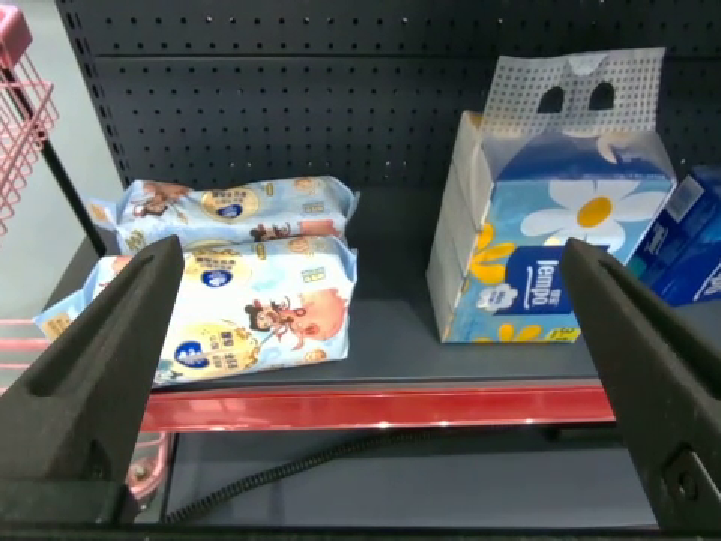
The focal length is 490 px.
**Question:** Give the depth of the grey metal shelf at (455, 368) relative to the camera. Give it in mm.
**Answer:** About 470 millimetres from the camera.

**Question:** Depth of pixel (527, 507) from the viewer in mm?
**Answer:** Around 762 millimetres.

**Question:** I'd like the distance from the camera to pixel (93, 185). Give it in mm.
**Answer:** Estimated at 1276 millimetres.

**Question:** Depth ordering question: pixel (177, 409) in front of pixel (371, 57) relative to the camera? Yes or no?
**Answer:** Yes.

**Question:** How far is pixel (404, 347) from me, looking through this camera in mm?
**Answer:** Its depth is about 480 millimetres.

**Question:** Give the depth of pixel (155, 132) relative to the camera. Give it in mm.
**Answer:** Close to 578 millimetres.

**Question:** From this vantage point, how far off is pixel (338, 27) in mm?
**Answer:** Somewhere near 498 millimetres.

